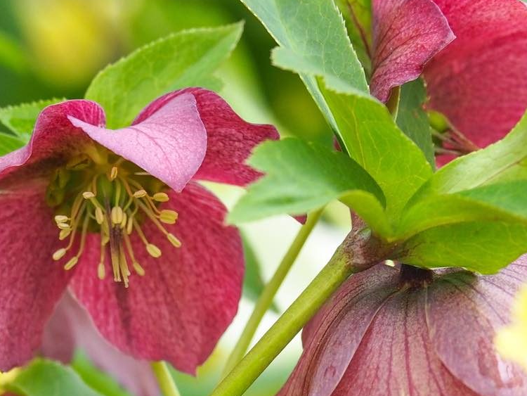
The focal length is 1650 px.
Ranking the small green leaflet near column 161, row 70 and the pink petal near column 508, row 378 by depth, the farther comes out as the small green leaflet.
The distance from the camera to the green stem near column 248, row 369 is 27.7 centimeters.
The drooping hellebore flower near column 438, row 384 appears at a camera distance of 28.2 centimeters.
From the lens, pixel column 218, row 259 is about 33.6 centimeters away.
